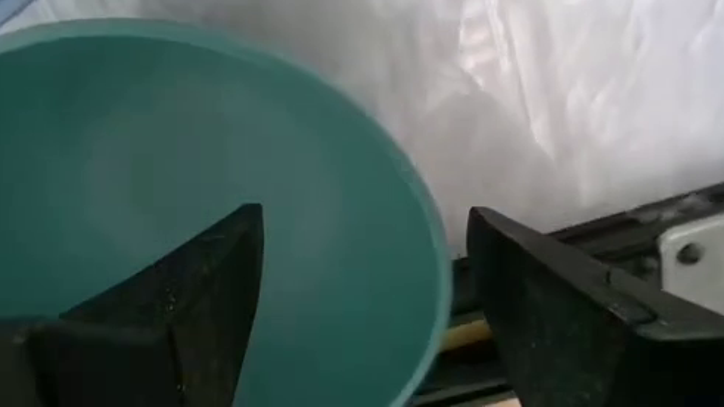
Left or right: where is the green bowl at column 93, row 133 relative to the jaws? left
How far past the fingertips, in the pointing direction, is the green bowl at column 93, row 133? 5.8 cm
